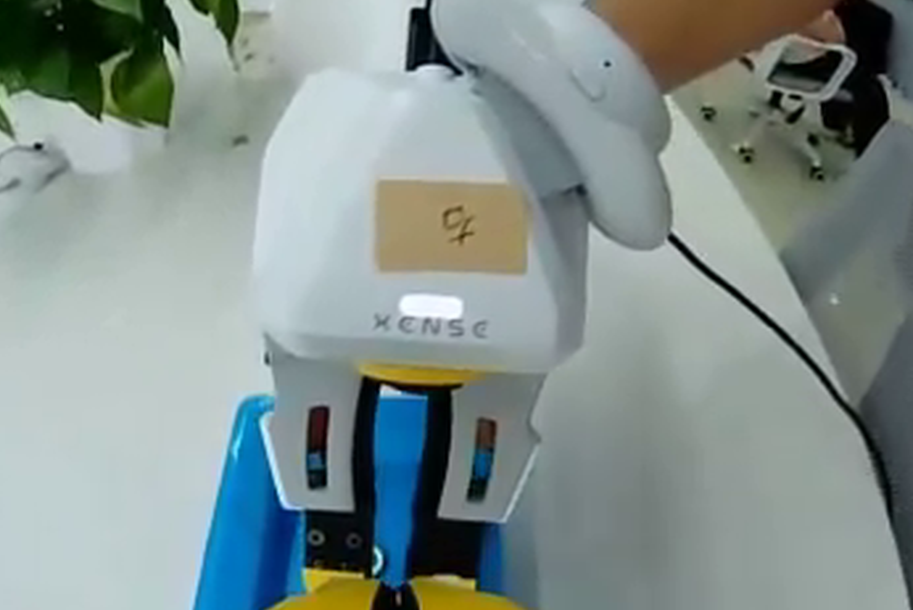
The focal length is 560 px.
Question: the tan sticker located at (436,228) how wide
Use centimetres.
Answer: 1.5 centimetres

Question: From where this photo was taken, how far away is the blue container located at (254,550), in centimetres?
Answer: 24.7 centimetres

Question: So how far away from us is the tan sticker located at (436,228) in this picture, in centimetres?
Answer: 9.2 centimetres

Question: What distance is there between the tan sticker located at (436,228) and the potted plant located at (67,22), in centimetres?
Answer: 43.4 centimetres

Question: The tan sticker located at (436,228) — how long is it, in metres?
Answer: 0.025 metres

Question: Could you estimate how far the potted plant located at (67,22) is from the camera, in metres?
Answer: 0.343 metres

